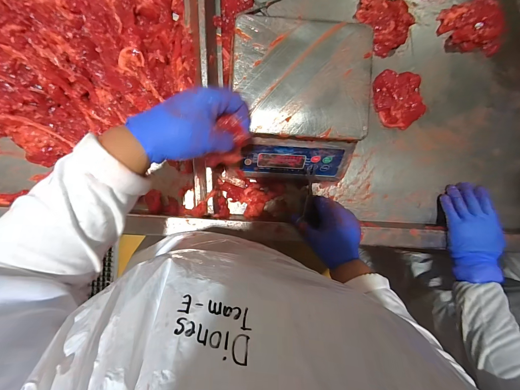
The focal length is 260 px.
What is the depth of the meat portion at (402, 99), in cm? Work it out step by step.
Edges: (402, 72), (402, 129)
Physical size ≈ 11.6 cm
Apparent size = 129 − 72 = 57 px
Distance = focal length × physical size ÷ apparent size = 260 × 11.6 ÷ 57 = 52.9 cm
